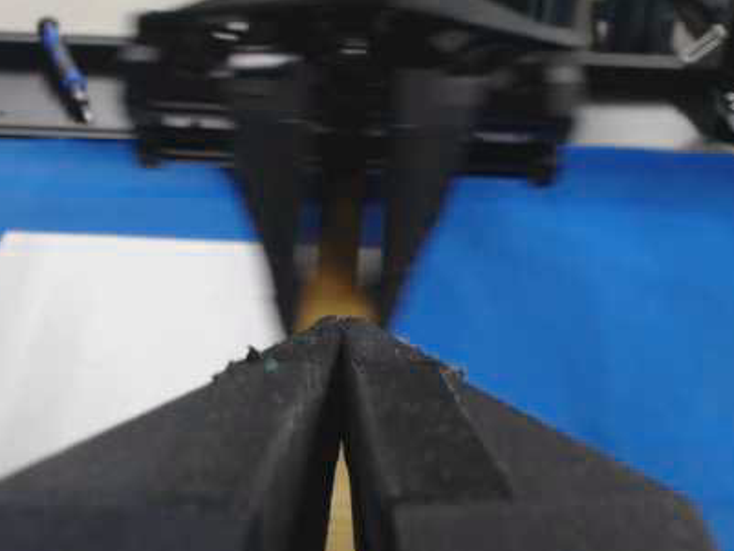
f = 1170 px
Query: Which one's nearer, pixel (564, 271) or the blue pen near (63, 64)?
Result: pixel (564, 271)
Query: From where the camera stands, is pixel (125, 299) or pixel (698, 226) closer?
Result: pixel (125, 299)
Query: How much extra distance from the camera does pixel (625, 22) have compared with pixel (603, 198)?
Result: about 46.4 inches
Query: Pixel (220, 32) and pixel (185, 367): which is further from the camera?
Result: pixel (185, 367)
